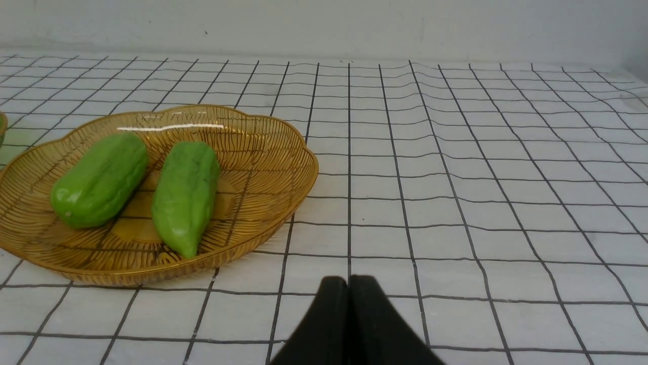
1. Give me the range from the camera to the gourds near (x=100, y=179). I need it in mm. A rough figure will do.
351 mm
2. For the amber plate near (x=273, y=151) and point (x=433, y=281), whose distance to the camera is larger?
The amber plate near (x=273, y=151)
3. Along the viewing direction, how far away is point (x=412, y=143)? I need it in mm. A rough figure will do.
501 mm
